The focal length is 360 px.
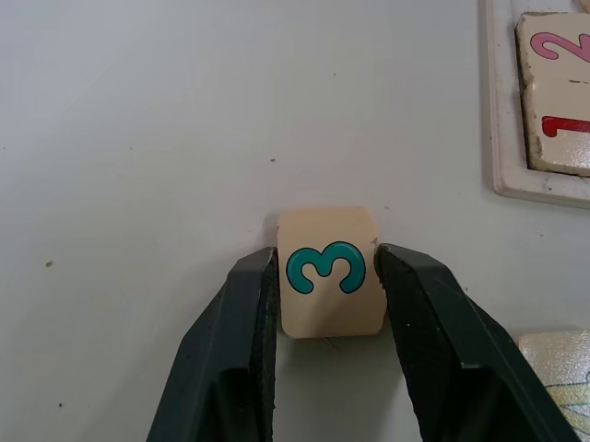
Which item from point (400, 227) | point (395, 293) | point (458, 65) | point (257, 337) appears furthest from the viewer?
point (458, 65)

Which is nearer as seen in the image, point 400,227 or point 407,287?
point 407,287

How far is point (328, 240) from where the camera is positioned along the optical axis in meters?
0.098

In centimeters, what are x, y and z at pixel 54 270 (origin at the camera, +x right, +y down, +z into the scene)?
(-6.9, 1.4, 10.3)

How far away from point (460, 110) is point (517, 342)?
75 mm

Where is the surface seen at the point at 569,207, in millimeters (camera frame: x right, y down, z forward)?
(81, -4, 106)

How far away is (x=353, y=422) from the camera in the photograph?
0.084 metres

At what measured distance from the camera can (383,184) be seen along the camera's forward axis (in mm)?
112

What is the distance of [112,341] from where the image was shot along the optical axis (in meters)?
0.093

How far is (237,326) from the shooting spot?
0.064 meters

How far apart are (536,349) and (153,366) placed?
0.311 feet

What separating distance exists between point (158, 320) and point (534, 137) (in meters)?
0.123

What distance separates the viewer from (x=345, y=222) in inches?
3.93

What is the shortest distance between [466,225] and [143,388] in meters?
0.097

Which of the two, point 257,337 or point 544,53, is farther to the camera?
point 544,53

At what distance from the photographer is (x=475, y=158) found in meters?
0.114

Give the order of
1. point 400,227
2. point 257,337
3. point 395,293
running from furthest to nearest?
point 400,227 > point 395,293 > point 257,337

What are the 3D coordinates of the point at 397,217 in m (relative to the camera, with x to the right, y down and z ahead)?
(0.030, -0.001, 0.107)

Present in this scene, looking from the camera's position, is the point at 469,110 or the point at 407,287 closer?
the point at 407,287

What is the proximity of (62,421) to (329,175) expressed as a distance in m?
0.095

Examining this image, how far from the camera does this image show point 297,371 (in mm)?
91

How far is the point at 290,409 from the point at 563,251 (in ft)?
0.281

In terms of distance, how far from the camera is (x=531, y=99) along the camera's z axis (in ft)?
0.381
